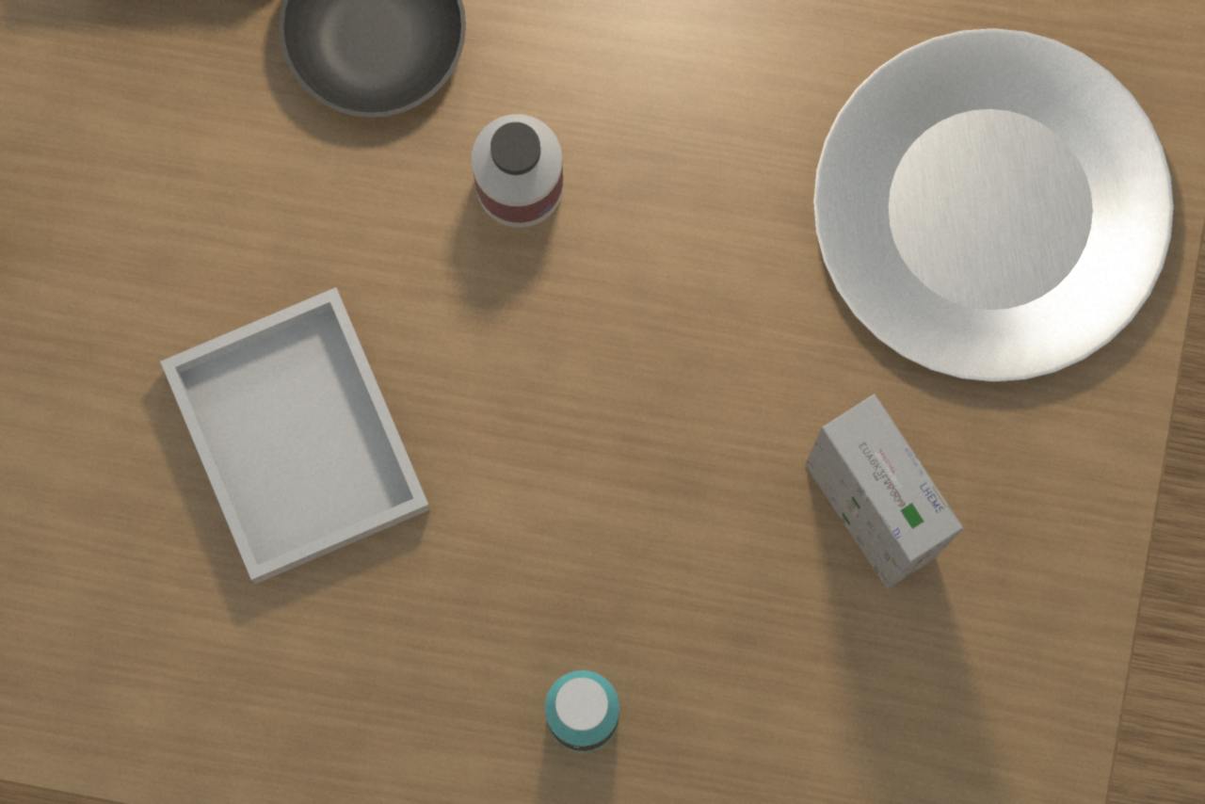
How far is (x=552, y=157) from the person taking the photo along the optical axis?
214.5 centimetres

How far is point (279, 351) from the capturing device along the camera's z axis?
2.214m

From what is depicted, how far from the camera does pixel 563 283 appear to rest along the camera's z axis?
222.3 cm

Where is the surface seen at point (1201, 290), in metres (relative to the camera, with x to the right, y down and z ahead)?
(0.491, -0.091, 2.913)

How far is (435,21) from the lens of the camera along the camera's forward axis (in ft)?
7.345

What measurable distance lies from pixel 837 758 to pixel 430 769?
0.250 m

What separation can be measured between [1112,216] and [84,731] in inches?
28.09

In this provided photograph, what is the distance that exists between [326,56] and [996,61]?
0.421m

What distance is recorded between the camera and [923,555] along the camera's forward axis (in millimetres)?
2044

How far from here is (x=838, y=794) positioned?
7.145ft

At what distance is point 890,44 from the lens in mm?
2244

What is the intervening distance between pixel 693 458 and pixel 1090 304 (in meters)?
0.265

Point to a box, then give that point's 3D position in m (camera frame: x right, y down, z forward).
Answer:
[881,491], at (0.160, 0.051, 2.032)

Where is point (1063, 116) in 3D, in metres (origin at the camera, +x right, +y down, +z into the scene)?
(0.289, -0.179, 2.230)

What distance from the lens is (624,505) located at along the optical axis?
220.3 cm
